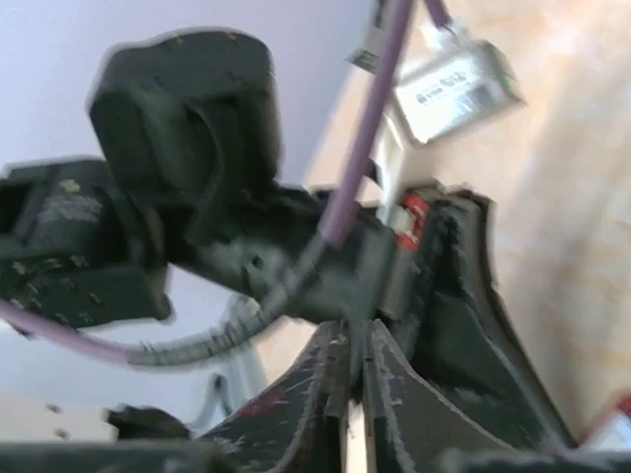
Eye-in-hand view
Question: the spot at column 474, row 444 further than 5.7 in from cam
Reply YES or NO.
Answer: NO.

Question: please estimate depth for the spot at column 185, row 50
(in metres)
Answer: 0.234 m.

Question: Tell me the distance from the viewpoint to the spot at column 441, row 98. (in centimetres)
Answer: 21.1 cm.

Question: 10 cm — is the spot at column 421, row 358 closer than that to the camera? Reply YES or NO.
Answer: NO.

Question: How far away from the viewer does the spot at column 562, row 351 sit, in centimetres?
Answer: 26.4 cm.

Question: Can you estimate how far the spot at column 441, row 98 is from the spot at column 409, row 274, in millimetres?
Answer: 68 mm.

